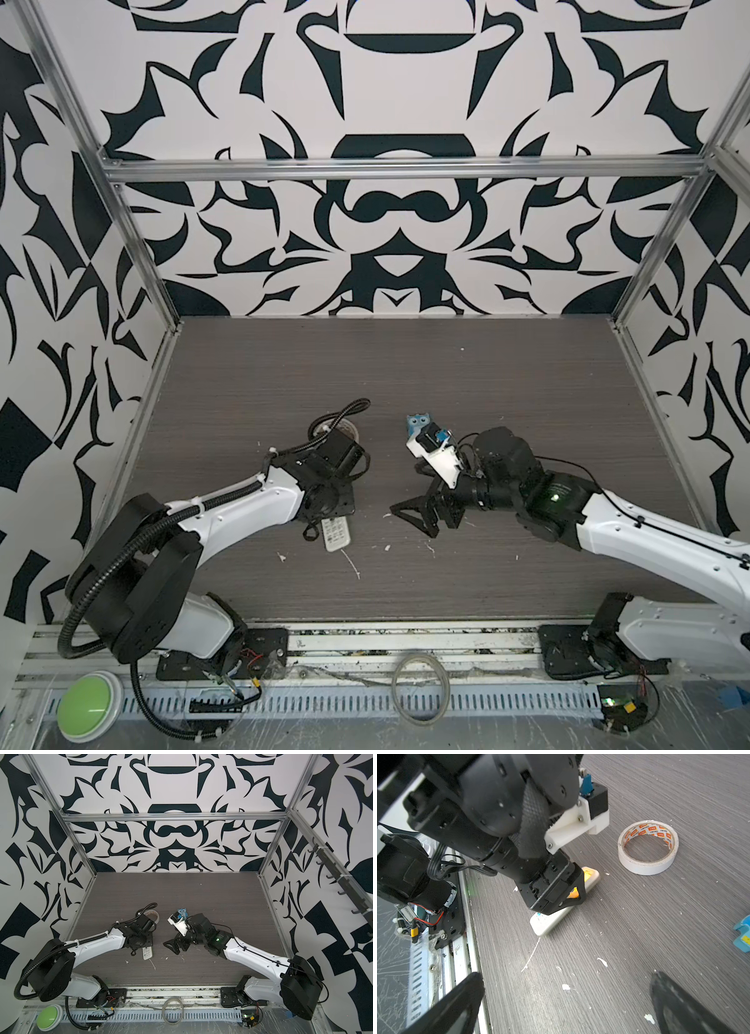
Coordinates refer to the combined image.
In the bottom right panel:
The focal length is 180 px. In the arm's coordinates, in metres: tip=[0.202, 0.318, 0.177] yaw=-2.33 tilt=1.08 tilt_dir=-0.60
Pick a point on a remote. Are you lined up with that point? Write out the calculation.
Remote: pixel (548, 924)
Where the gripper would land if lowered vertically: (602, 995)
Error right in the picture ≈ -0.073 m
Error up in the picture ≈ 0.091 m
Picture right, in the arm's axes = (cos(yaw), sin(yaw)) = (cos(-2.33), sin(-2.33)) = (-0.688, -0.725)
Picture up, in the arm's axes = (-sin(yaw), cos(yaw)) = (0.725, -0.688)
Move = error right * picture right + error up * picture up = -0.073 * (-0.688, -0.725) + 0.091 * (0.725, -0.688) = (0.116, -0.010) m
Target = tip + move = (0.202, 0.318) + (0.116, -0.010) = (0.318, 0.308) m
Length of the move = sqrt(0.116^2 + (-0.010)^2) = 0.116 m
Lined up (within 0.02 m)? 0.116 >= 0.02, so no
